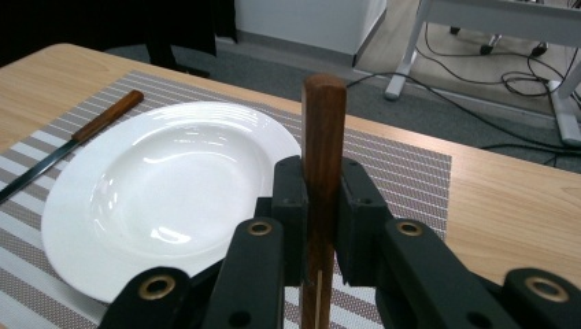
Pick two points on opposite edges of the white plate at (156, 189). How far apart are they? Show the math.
Physical size ≈ 21.0 cm
Edges: (82, 292), (228, 103)
Size in pixels = √((228 − 82)² + (292 − 103)²) = 239 px
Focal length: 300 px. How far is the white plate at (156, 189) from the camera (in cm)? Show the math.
Distance from the camera = focal length × physical size / size in pixels = 300 × 21.0 / 239 = 26.4 cm
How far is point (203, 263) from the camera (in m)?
0.210
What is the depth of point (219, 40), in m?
1.926
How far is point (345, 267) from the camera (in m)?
0.081
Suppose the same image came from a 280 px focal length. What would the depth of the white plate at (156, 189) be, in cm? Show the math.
Distance from the camera = focal length × physical size / size in pixels = 280 × 21.0 / 239 = 24.6 cm
